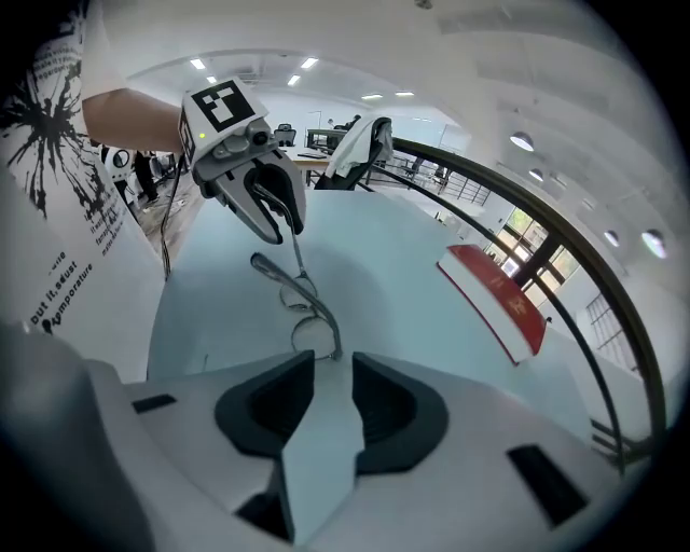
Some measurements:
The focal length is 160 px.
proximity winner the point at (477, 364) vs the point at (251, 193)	The point at (251, 193)
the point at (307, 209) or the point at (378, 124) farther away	The point at (378, 124)
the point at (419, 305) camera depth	26.1 centimeters
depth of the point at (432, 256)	38.2 centimeters
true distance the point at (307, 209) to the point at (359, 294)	31.6 centimeters
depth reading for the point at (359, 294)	25.9 centimeters
